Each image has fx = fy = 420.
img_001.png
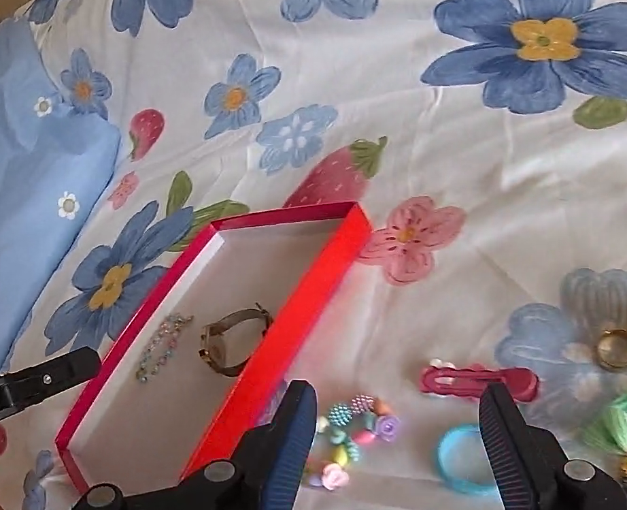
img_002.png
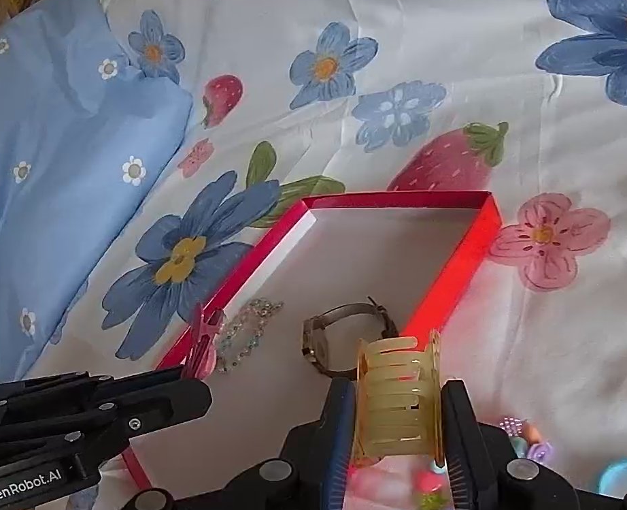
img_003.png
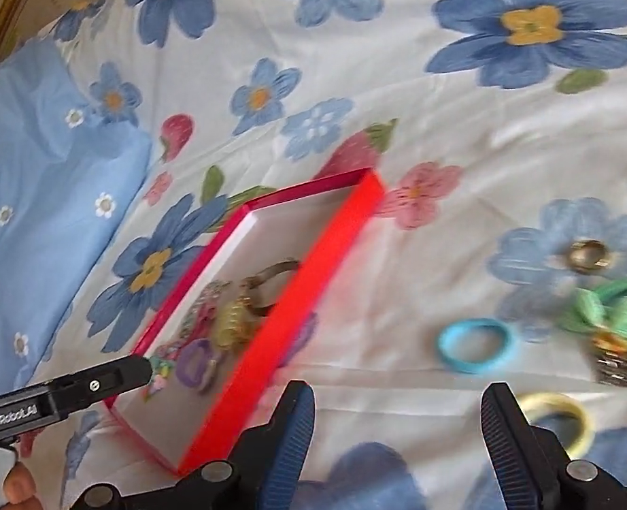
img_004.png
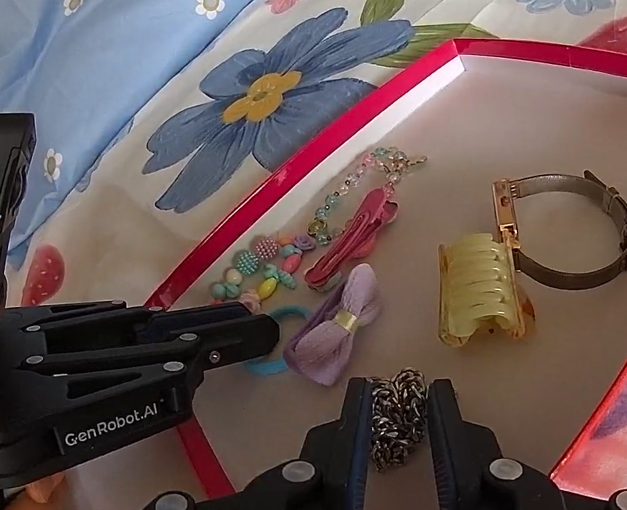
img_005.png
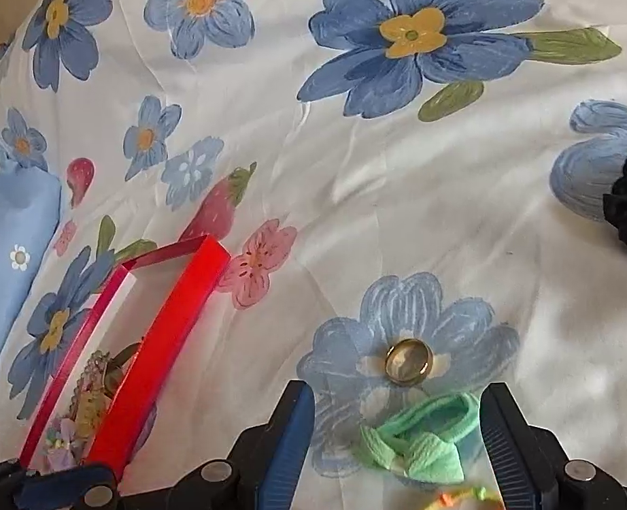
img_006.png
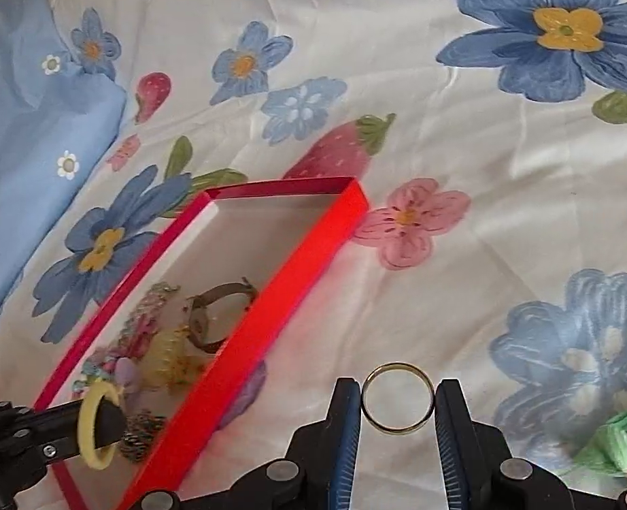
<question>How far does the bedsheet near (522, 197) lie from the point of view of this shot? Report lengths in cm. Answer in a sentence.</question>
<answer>The estimated depth of the bedsheet near (522, 197) from the camera is 23.0 cm.</answer>
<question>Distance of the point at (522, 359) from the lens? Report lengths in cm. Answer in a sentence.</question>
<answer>Measured from the camera, the point at (522, 359) is 16.8 cm away.</answer>
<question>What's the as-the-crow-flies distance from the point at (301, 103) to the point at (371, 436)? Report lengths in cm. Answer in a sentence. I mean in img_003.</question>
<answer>The actual distance between the point at (301, 103) and the point at (371, 436) is close to 51.6 cm.</answer>
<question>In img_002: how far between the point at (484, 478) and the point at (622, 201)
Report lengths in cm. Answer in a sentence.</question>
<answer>As the crow flies, the point at (484, 478) to the point at (622, 201) is 22.6 cm.</answer>
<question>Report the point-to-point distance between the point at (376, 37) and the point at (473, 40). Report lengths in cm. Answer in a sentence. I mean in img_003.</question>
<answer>As the crow flies, the point at (376, 37) to the point at (473, 40) is 14.2 cm.</answer>
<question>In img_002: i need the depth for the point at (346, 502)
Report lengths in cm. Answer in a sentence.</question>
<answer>In camera coordinates, the point at (346, 502) has a depth of 18.1 cm.</answer>
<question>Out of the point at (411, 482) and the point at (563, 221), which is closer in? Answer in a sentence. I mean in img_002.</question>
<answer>When the point at (411, 482) and the point at (563, 221) are compared by distance to the camera, the closer is the point at (411, 482).</answer>
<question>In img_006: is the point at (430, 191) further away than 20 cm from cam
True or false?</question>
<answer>true</answer>
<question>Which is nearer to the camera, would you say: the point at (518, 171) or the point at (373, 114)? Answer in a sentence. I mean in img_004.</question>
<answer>Of the point at (373, 114) and the point at (518, 171), the one nearer the lens is the point at (518, 171).</answer>
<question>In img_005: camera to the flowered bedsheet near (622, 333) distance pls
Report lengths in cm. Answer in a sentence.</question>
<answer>The flowered bedsheet near (622, 333) is at a depth of 12.8 cm.</answer>
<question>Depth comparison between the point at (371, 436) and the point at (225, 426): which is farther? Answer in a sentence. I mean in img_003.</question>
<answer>Depth comparison of the point at (371, 436) and the point at (225, 426): the farther is the point at (225, 426).</answer>
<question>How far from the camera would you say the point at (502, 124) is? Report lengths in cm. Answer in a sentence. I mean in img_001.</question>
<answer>The range from the camera to the point at (502, 124) is 31.4 cm.</answer>
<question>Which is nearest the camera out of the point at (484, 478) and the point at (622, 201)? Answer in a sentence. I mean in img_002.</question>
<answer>Measured from the camera, the closer of the point at (484, 478) and the point at (622, 201) is the point at (484, 478).</answer>
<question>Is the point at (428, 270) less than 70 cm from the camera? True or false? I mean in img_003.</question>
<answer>true</answer>
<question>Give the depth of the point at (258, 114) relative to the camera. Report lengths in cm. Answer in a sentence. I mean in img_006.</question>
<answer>From where the picture was taken, the point at (258, 114) is about 49.6 cm away.</answer>
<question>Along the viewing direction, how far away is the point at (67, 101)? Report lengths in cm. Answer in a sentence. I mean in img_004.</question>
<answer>The picture puts the point at (67, 101) at a depth of 49.9 cm.</answer>
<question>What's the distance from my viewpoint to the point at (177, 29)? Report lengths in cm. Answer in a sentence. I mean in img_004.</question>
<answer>Relative to the camera, the point at (177, 29) sits at a depth of 51.9 cm.</answer>
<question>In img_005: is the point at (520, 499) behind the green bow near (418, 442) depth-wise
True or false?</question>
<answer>false</answer>
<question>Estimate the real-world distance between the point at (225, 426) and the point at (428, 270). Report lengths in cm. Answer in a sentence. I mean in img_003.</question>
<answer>The 3D distance between the point at (225, 426) and the point at (428, 270) comes to 16.7 cm.</answer>
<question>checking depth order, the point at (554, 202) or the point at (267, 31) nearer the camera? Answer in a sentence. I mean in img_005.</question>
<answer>Between the point at (554, 202) and the point at (267, 31), the one more in the foreground is the point at (554, 202).</answer>
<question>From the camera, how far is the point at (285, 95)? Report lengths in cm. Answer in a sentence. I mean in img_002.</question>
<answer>The distance between the lens and the point at (285, 95) is 59.1 cm.</answer>
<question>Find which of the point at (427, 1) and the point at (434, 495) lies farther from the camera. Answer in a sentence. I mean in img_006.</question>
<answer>Between the point at (427, 1) and the point at (434, 495), the one lying at greater depth is the point at (427, 1).</answer>
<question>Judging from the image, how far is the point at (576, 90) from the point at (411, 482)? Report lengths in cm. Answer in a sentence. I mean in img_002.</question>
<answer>In the real scene, the point at (576, 90) and the point at (411, 482) are separated by 35.2 cm, point to point.</answer>
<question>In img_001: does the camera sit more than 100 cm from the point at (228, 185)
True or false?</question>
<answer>false</answer>
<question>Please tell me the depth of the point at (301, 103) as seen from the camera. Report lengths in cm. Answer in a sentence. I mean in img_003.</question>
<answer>Seen from the camera, the point at (301, 103) lies at a depth of 59.9 cm.</answer>
